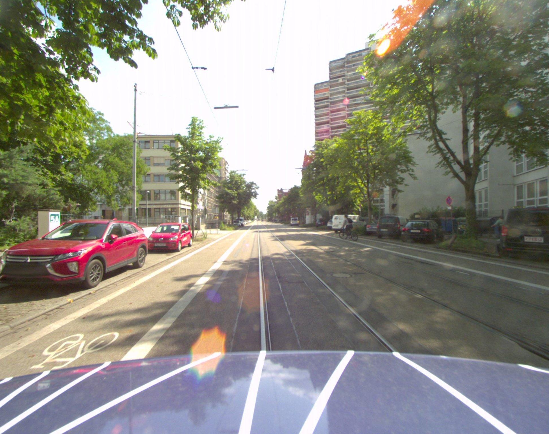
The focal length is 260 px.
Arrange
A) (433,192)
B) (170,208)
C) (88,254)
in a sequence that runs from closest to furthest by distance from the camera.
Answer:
(88,254)
(433,192)
(170,208)

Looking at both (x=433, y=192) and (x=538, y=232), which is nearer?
(x=538, y=232)

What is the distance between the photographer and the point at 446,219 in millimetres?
22394

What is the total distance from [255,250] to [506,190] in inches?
963

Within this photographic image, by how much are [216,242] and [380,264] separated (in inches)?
496

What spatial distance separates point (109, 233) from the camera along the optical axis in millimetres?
7045

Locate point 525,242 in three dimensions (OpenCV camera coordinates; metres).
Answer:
(8.49, 0.85, 9.19)

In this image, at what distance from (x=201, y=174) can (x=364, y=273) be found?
13.5m

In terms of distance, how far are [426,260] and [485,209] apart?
89.8 feet

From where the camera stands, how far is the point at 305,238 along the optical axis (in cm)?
2143

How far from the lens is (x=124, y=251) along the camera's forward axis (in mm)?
7493

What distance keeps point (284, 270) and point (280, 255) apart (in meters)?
3.68

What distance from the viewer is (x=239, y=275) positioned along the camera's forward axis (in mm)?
7785

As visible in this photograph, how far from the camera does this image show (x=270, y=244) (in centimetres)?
1639

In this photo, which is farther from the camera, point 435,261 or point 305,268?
point 435,261

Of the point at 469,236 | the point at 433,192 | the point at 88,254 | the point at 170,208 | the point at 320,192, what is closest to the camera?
the point at 88,254

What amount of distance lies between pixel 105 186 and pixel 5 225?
1137cm

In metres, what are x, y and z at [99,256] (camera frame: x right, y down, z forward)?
(-4.38, 1.00, 6.25)

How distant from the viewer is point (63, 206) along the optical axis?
14.9m

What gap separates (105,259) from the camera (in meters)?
6.55

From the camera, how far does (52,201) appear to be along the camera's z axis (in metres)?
14.5

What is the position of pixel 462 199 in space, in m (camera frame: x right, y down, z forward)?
(21.90, -2.02, 31.43)

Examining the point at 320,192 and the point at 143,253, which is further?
the point at 320,192
